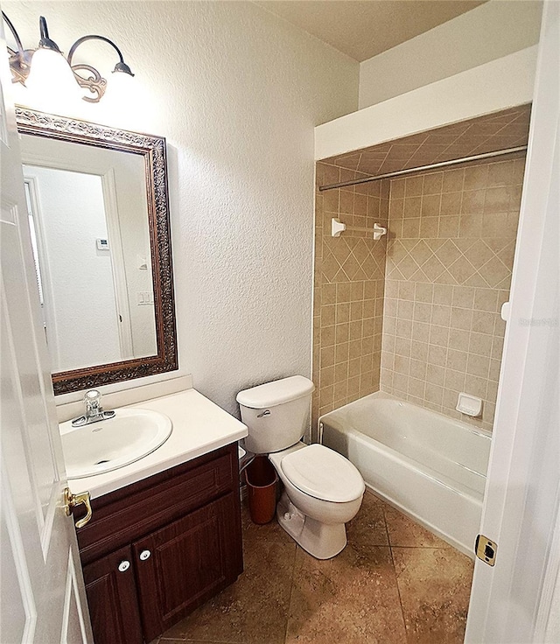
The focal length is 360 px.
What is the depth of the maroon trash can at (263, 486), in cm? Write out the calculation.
Edge pixels: (259, 455), (266, 524)
Physical span ~ 39.4 cm
Span in the image = sqrt((266 - 259)**2 + (524 - 455)**2) = 69 px
Distance = focal length * physical span / span in the image = 360 * 39.4 / 69 = 205.6 cm
